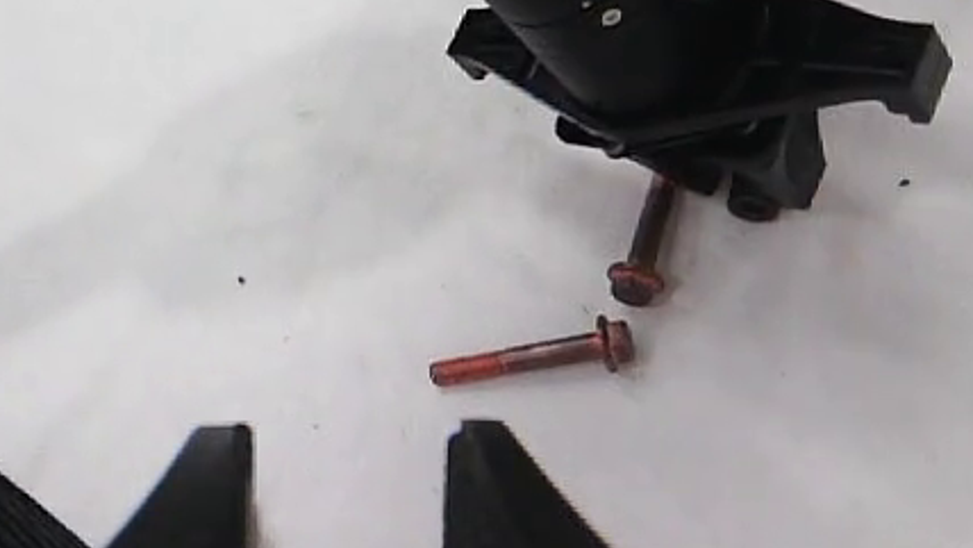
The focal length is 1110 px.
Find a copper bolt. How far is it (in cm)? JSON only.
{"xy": [612, 346], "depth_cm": 38.7}
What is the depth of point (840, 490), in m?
0.35
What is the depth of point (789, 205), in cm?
39.0
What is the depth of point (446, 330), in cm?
42.3
